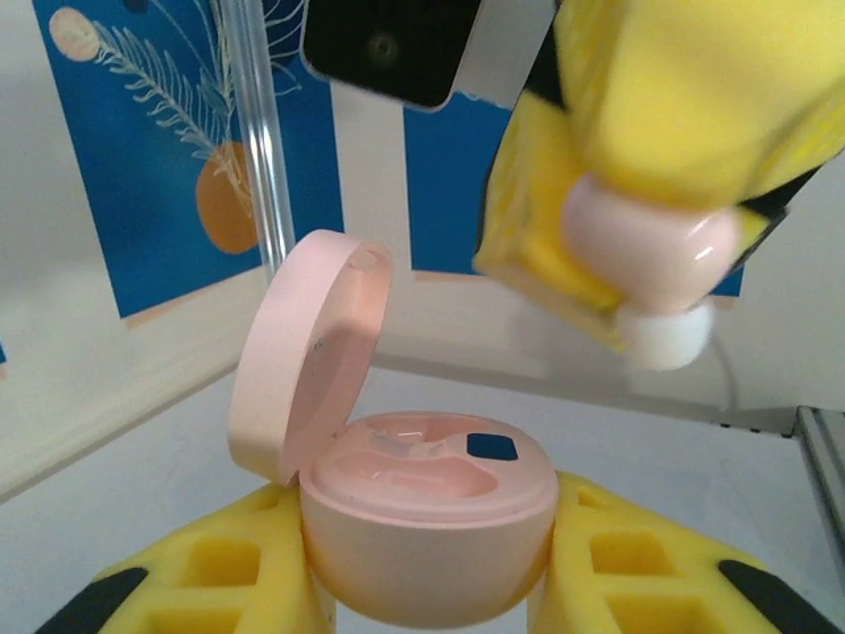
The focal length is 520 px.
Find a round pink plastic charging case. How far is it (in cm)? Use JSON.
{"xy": [429, 507], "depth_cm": 6.4}
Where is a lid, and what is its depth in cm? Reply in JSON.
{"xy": [324, 382], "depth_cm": 10.3}
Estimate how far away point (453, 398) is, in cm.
65.8
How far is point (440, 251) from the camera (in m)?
0.732
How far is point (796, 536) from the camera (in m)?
0.414
